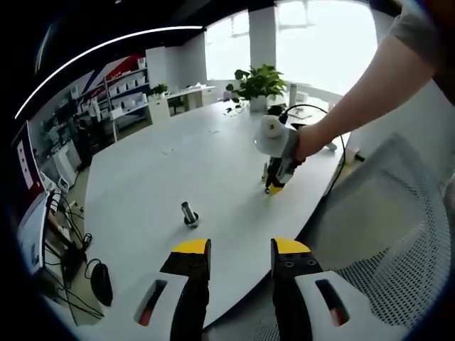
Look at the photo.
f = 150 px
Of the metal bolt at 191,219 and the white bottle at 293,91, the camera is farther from the white bottle.
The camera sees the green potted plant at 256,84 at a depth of 88.5 centimetres.
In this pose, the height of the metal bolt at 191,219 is 6.7 centimetres.
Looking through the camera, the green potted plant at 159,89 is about 266.2 centimetres away.
